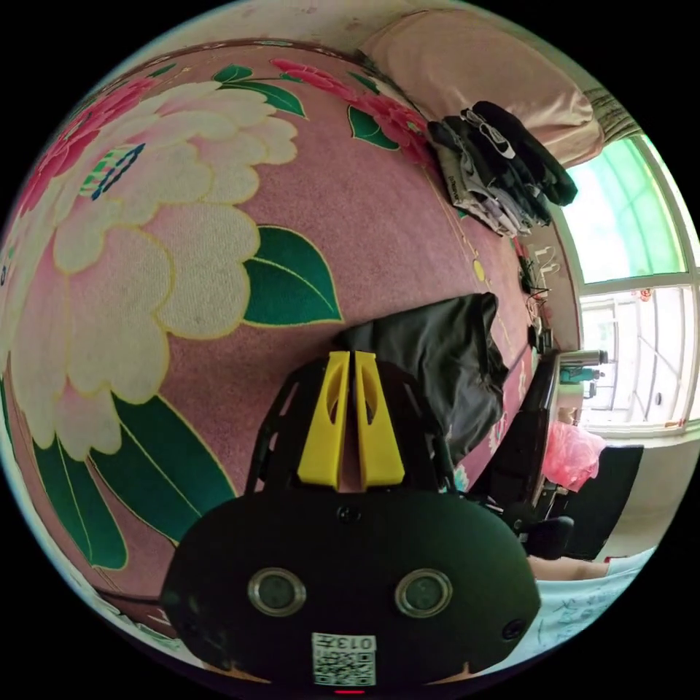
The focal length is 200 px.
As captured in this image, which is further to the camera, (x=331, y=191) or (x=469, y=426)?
(x=469, y=426)

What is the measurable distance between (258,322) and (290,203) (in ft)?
0.468

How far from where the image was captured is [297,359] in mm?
182

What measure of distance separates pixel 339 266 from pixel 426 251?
0.584 feet

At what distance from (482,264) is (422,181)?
24.5 cm

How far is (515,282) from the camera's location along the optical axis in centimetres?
57.1

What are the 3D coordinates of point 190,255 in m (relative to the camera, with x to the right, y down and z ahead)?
(-0.143, -0.088, 0.135)

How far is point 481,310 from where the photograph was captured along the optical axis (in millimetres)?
327

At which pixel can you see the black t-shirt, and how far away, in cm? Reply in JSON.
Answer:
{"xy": [445, 357], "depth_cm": 27.9}

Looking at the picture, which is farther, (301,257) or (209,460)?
(301,257)

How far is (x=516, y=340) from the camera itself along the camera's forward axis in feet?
1.701

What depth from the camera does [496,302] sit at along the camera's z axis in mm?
358

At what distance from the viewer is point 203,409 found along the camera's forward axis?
0.447ft

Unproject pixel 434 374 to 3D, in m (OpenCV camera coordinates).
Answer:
(0.114, 0.026, 0.265)

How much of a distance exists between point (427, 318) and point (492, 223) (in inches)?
19.94

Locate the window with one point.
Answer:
(634,291)

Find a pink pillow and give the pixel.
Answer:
(474, 74)

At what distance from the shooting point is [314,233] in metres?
0.199

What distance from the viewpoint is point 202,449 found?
0.131 m

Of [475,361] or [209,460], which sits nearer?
[209,460]
